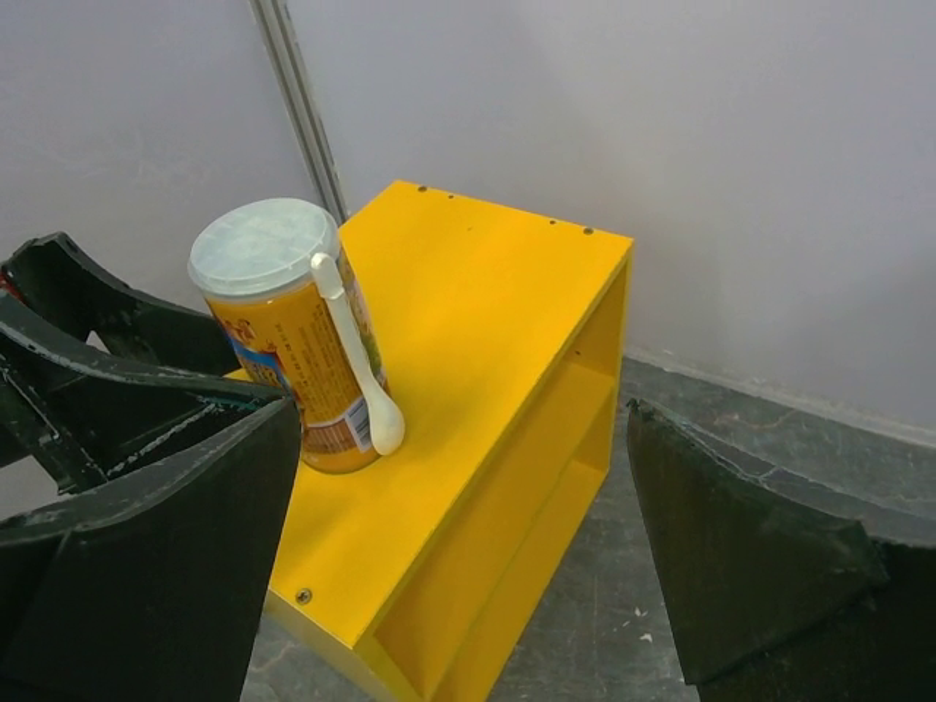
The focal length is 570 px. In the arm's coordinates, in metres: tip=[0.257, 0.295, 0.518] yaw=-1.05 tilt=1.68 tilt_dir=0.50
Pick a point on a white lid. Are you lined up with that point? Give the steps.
White lid: at (255, 249)
Spot straight below the gripper: (507, 634)
Gap right in the image ≈ -0.091 m
Gap up in the image ≈ 0.111 m
Image right, in the arm's axes = (cos(yaw), sin(yaw)) = (cos(-1.05), sin(-1.05)) = (0.498, -0.867)
Image up, in the arm's axes = (-sin(yaw), cos(yaw)) = (0.867, 0.498)
Move = gap right × image right + gap up × image up = -0.091 × (0.498, -0.867) + 0.111 × (0.867, 0.498) = (0.051, 0.134) m
New position = tip + move = (0.257, 0.295) + (0.051, 0.134) = (0.308, 0.429) m
Length of the move = √(0.051² + 0.134²) = 0.143 m
Lined up (within 0.02 m)? 0.143 ≥ 0.02, so no
